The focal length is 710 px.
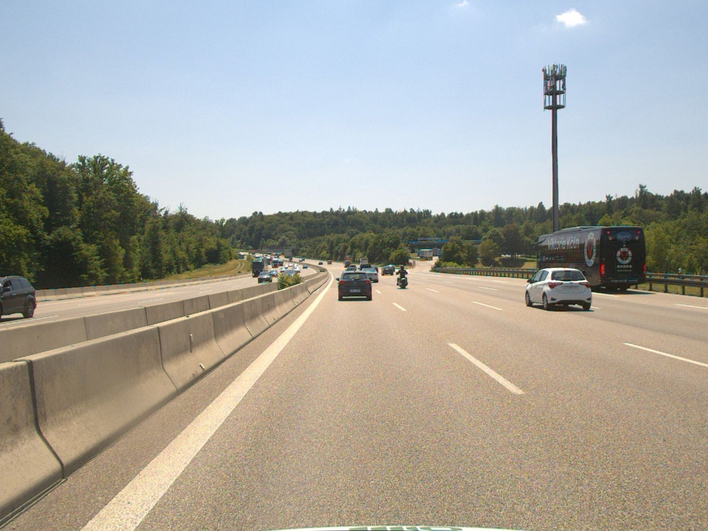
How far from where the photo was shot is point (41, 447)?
17.0 feet

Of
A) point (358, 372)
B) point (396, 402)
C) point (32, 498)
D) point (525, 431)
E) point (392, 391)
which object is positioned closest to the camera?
point (32, 498)

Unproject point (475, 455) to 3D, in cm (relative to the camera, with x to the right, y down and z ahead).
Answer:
(105, 156, 616)

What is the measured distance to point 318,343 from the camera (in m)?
16.3

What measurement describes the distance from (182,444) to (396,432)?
206 cm

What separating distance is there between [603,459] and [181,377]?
213 inches

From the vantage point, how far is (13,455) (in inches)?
189

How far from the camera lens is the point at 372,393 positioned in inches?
374

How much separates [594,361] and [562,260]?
34085mm

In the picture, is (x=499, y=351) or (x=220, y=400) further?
(x=499, y=351)

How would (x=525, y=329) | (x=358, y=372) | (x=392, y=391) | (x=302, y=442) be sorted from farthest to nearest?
(x=525, y=329) → (x=358, y=372) → (x=392, y=391) → (x=302, y=442)

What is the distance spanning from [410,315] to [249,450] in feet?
66.6

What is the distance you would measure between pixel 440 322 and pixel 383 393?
1272cm

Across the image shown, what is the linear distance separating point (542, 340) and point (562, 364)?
4364mm

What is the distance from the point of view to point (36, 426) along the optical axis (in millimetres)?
5103

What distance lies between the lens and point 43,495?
15.5ft

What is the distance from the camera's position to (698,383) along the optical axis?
10.2 metres

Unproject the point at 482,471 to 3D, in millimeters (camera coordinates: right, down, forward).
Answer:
(1043, 1585, 5767)

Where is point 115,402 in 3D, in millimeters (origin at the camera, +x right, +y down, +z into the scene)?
(-2262, 1236, 6829)

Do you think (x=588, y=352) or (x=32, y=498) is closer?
(x=32, y=498)

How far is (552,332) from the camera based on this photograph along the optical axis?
18.7 metres

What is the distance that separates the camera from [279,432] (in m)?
7.18
